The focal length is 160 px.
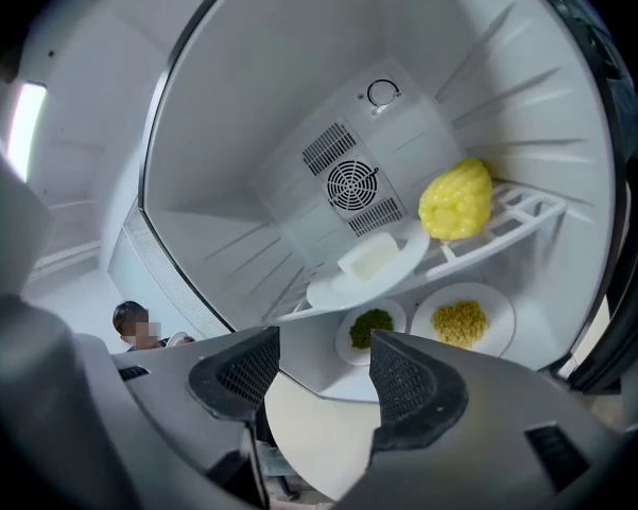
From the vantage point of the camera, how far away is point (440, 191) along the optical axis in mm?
86

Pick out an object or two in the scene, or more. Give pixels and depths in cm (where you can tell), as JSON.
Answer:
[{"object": "wire shelf", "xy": [505, 224]}, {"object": "white plate", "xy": [375, 285], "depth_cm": 13.7}]

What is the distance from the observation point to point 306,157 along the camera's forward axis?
24.6 cm

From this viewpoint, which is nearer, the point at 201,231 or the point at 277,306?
the point at 201,231

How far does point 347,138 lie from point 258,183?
0.190 metres

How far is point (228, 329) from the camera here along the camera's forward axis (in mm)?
209

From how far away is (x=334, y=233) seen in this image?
0.301 metres

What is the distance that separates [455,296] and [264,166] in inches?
15.89

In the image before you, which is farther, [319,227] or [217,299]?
[319,227]

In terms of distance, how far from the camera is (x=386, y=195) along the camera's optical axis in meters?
0.231

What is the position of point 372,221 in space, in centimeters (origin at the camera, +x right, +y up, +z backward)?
(9.0, 5.8, -26.0)

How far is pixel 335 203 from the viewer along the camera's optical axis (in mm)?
263

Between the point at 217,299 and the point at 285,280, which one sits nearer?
the point at 217,299

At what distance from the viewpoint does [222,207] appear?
0.808 feet

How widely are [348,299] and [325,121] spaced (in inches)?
10.13

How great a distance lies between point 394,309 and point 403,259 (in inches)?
7.57

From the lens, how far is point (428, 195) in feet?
0.312

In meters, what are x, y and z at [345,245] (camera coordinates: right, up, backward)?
(0.051, 0.018, -0.305)
